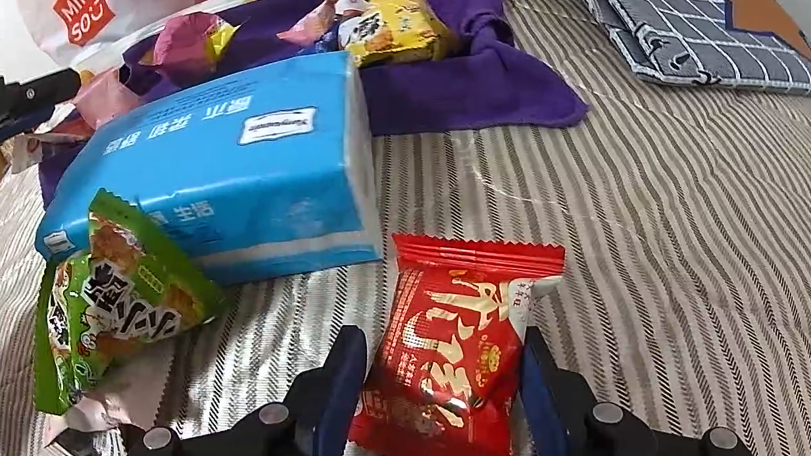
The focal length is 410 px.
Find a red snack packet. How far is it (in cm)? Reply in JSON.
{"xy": [440, 386], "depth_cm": 10.1}
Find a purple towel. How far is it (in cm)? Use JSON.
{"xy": [487, 86], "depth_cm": 19.5}
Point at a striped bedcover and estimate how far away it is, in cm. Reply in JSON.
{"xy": [747, 282], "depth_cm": 13.8}
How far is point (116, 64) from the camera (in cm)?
32.8
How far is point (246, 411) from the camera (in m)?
0.12
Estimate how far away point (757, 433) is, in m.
0.10
